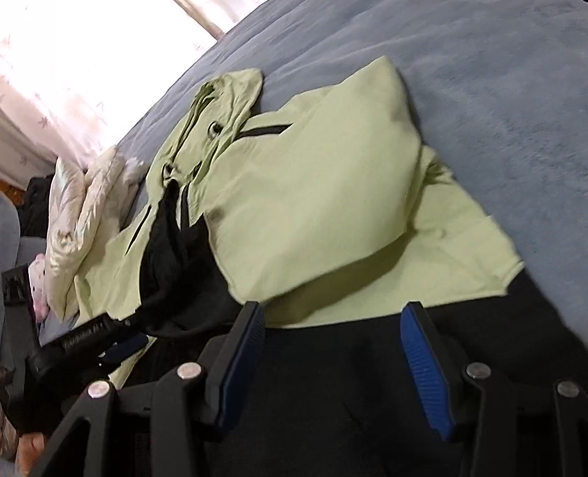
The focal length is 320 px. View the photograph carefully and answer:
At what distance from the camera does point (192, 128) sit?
0.540 metres

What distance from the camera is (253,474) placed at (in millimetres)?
156

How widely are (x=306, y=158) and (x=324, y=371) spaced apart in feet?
0.497

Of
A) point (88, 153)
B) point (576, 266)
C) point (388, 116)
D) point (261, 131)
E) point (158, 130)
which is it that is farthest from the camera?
point (88, 153)

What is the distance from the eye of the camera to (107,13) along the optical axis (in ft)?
2.903

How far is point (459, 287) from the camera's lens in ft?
0.444

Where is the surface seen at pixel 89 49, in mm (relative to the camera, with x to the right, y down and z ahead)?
(-899, -771, 971)

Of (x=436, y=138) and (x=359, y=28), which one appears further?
(x=359, y=28)

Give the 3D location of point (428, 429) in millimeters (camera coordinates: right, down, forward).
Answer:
(56, 86, 114)

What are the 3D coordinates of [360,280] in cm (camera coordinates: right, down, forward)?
(3.9, 2.5, 18.5)

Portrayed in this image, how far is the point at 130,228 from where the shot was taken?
50.7 centimetres

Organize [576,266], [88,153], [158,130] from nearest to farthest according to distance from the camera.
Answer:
[576,266], [158,130], [88,153]

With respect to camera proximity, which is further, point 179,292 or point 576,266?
point 179,292

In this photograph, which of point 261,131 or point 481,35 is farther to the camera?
point 261,131

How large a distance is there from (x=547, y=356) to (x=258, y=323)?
11.3cm

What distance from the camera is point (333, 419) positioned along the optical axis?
14.9cm

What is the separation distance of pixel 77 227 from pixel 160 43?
97.8cm

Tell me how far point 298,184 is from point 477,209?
0.120 metres

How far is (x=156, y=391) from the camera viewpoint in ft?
0.230

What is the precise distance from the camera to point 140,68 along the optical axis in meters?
1.108

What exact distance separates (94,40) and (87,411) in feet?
4.824

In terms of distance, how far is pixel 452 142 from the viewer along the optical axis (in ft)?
0.627

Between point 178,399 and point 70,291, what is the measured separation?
2.072 ft
